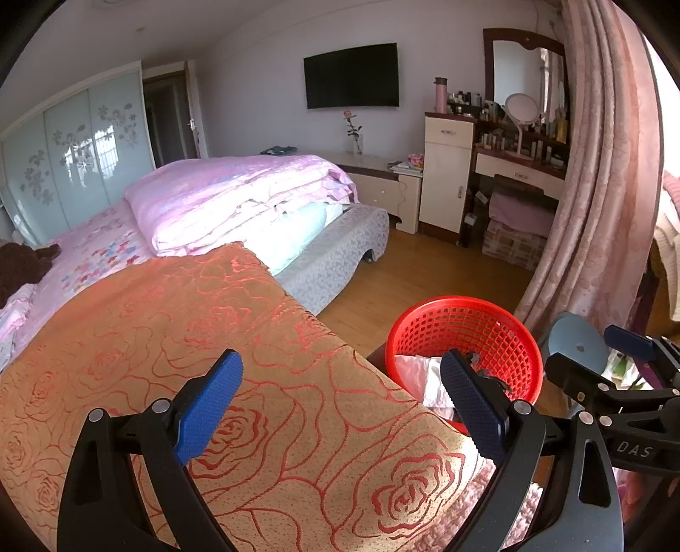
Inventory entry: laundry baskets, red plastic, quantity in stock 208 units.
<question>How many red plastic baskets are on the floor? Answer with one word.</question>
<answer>One</answer>
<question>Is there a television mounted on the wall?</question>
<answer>Yes, a black flat-screen television is mounted on the wall.</answer>
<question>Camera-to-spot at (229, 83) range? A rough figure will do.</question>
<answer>2.5 metres.</answer>
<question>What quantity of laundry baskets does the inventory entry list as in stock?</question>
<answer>The entry lists 208 units in stock.</answer>
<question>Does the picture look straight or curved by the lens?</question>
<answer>The picture looks curved, with the dark rounded corners of a wide-angle lens.</answer>
